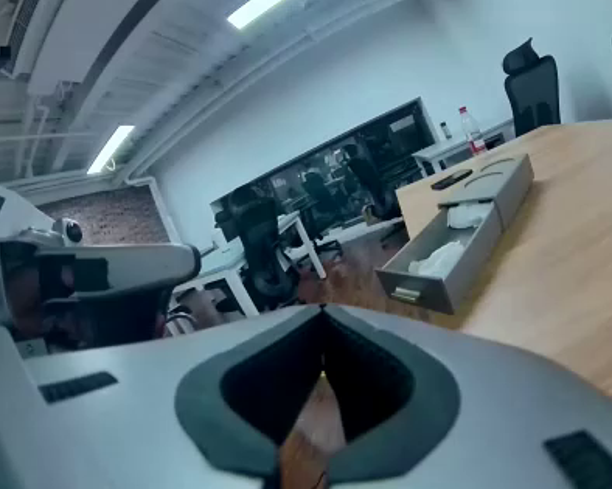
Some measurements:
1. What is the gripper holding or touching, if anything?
The gripper isn't holding or touching anything.
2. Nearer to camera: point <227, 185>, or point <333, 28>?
Point <333, 28>
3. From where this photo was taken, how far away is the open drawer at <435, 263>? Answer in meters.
About 0.33 m
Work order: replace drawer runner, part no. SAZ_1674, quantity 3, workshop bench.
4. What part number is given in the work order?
SAZ_1674
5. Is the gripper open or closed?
The gripper's fingertips are together, so it looks closed.
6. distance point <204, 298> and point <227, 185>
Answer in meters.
About 1.80 m
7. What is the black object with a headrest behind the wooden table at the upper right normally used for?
Sitting at a desk
